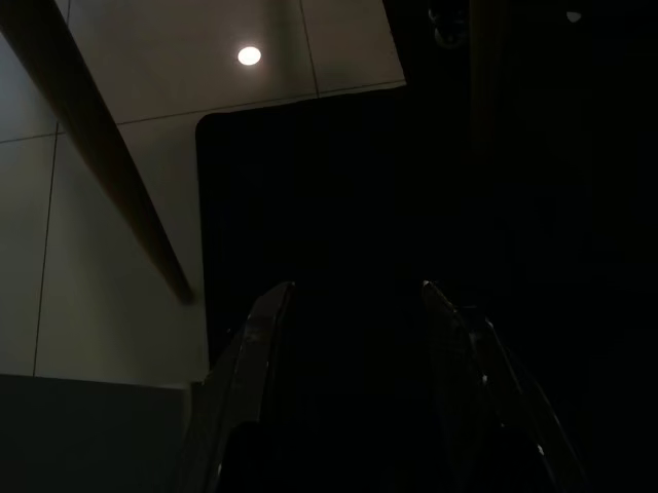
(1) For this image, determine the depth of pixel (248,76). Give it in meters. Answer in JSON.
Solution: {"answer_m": 0.954}
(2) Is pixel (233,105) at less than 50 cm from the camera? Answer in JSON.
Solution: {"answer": false}
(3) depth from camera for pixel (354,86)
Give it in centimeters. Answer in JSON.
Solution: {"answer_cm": 93.0}
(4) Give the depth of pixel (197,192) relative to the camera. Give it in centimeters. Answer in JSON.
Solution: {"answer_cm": 86.4}
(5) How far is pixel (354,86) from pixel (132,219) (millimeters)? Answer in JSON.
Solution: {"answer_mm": 591}
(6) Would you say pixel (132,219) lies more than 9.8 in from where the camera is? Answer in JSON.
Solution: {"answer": true}
